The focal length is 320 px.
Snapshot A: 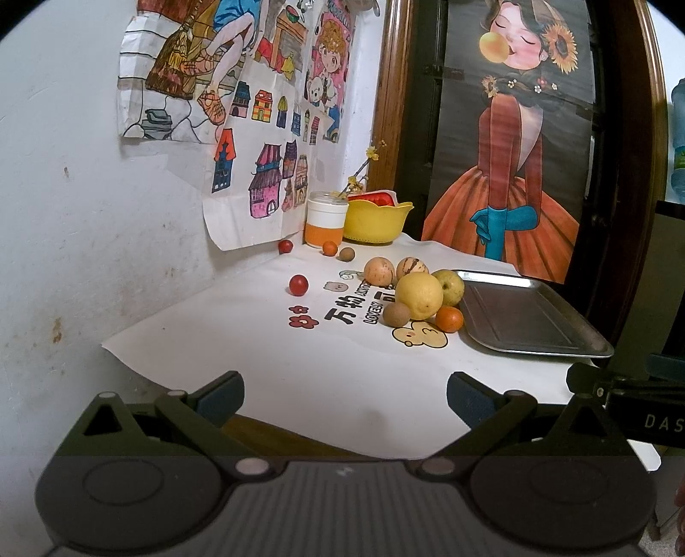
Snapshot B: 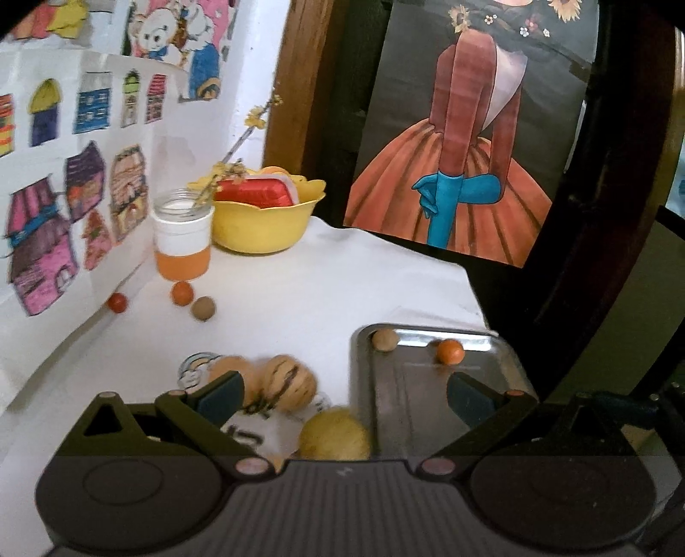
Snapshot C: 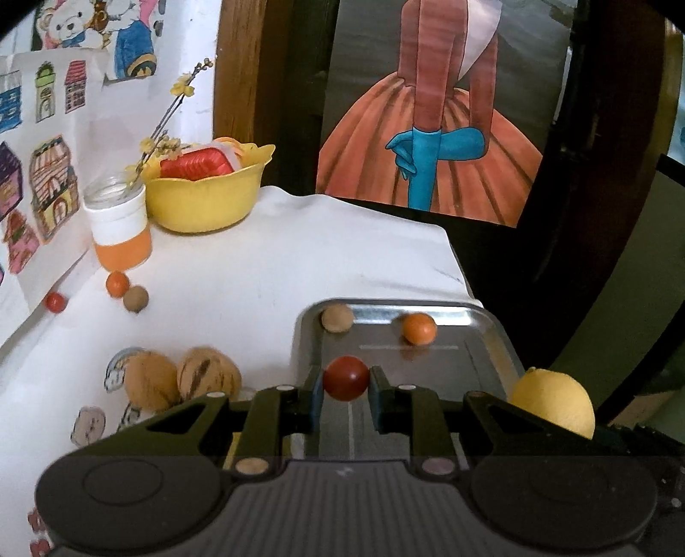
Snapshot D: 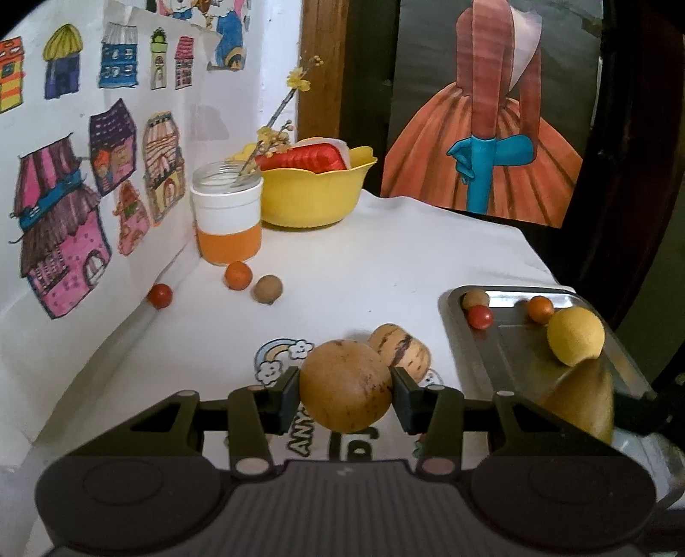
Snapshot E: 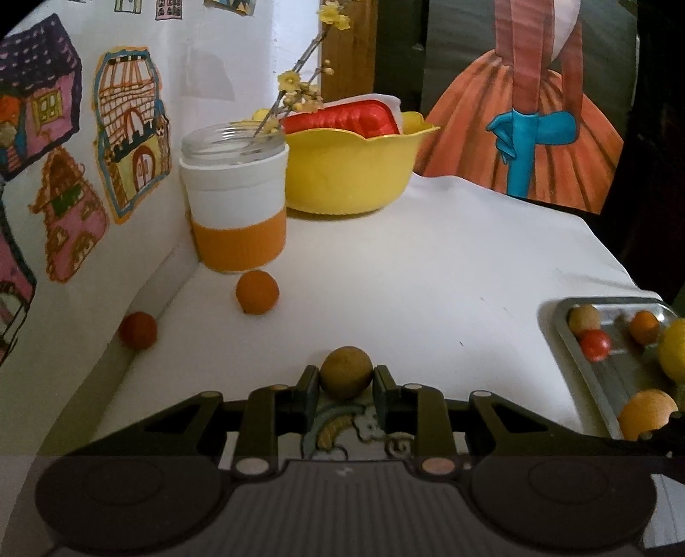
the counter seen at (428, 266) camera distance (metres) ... 0.268
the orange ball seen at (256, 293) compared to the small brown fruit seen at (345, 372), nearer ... small brown fruit
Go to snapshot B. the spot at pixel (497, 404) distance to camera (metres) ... 0.091
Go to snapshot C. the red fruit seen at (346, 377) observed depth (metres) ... 0.143
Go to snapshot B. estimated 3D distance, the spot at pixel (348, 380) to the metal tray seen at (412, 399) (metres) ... 0.068
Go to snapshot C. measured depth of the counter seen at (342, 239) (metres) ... 0.451
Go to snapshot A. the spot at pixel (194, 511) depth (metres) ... 0.041
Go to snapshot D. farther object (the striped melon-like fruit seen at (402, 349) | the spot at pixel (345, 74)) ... spot at pixel (345, 74)
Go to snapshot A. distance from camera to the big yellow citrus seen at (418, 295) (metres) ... 0.346
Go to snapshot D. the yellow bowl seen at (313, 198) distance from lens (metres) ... 0.385
